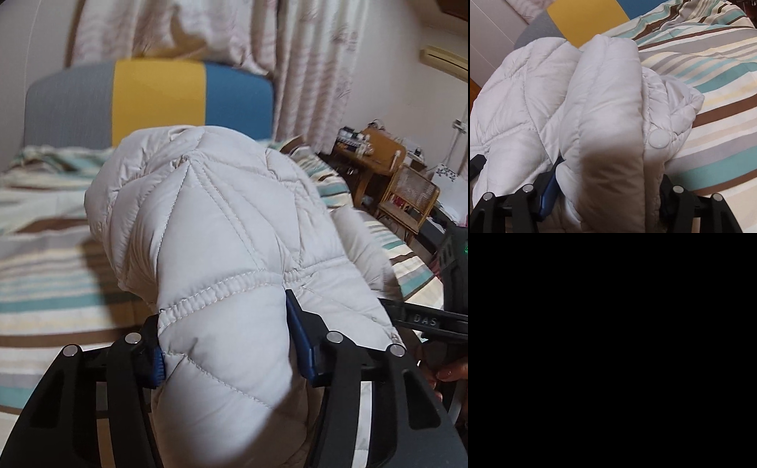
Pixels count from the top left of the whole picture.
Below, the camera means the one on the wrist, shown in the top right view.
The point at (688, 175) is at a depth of 5 inches.
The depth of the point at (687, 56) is 9 inches.
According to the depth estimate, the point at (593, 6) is 27 inches from the camera.
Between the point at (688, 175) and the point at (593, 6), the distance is 36 inches.
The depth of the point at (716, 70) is 7 inches.
